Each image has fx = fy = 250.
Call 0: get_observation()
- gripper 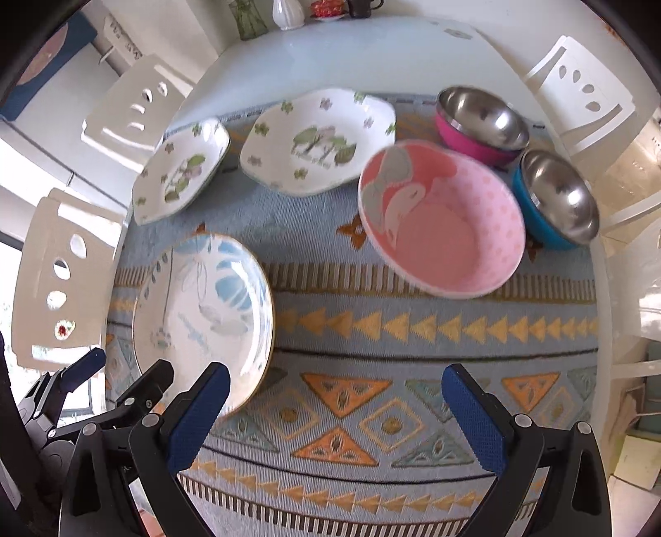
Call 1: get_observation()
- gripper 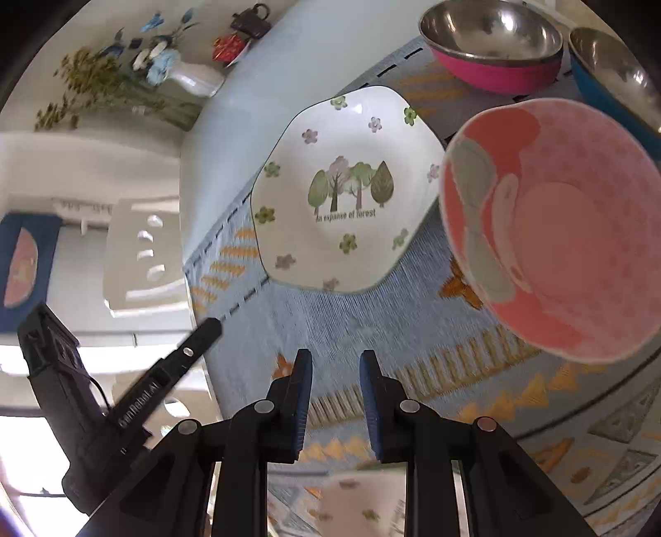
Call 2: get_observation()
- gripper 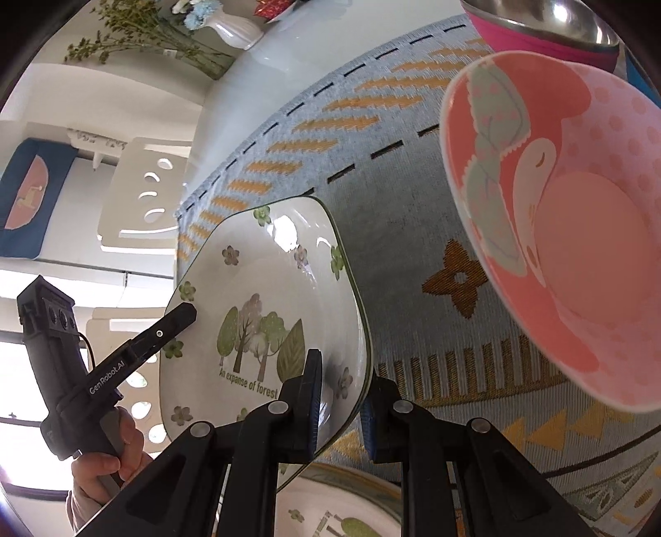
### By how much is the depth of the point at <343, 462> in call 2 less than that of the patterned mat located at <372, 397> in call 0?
3.1 inches.

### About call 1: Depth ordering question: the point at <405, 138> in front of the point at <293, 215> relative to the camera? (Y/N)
Y.

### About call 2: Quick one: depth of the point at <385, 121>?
About 6.3 inches.

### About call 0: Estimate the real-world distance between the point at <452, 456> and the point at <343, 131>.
About 16.4 inches.

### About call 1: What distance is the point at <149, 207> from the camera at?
About 23.5 inches.

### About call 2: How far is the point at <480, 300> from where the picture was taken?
About 4.6 inches.

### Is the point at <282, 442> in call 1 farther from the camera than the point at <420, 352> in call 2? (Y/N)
N.

